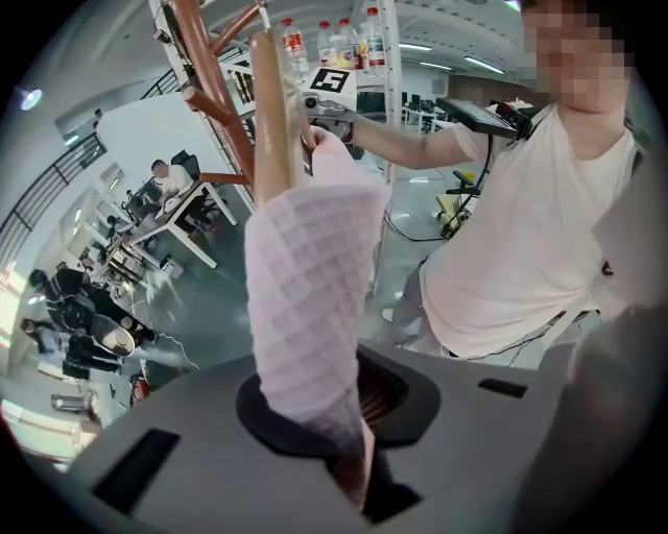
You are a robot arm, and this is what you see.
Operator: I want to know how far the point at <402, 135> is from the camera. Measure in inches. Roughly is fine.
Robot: Approximately 10 in.
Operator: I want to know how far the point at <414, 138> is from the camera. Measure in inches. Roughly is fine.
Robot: Approximately 10 in.
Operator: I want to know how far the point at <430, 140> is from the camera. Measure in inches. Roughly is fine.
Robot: Approximately 10 in.
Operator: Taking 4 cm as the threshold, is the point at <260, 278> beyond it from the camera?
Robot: yep
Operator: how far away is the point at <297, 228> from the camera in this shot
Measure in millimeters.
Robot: 61 mm or so.
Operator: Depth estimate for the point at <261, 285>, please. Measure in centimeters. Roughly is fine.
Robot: 6 cm or so.
